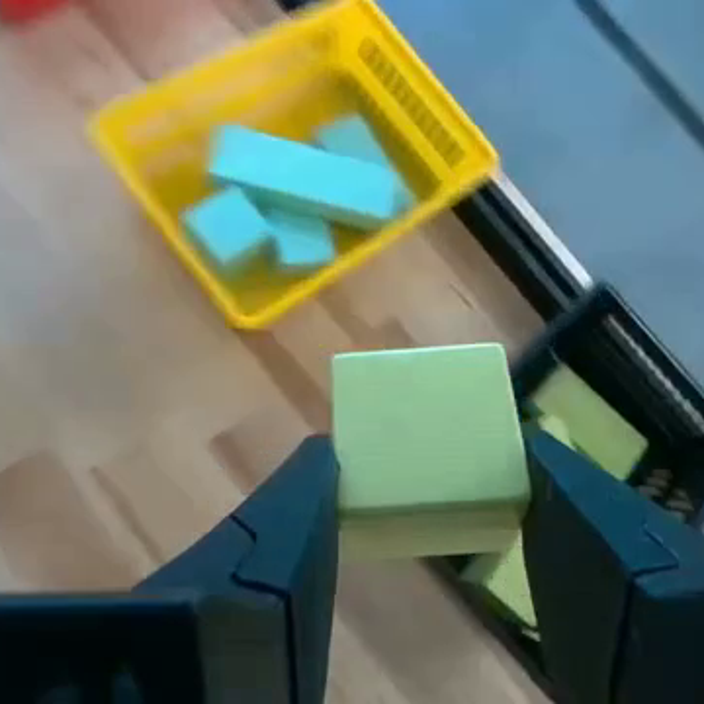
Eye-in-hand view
> What's the straight distance from the green block @ (425, 427) over to the yellow bin @ (331, 67)? Report lengths in cm.
roughly 29.4 cm
> To pick up the green block @ (425, 427), how wide is it across? Report lengths in cm.
roughly 2.8 cm
> hey which is further back, the yellow bin or the green block @ (425, 427)
the yellow bin
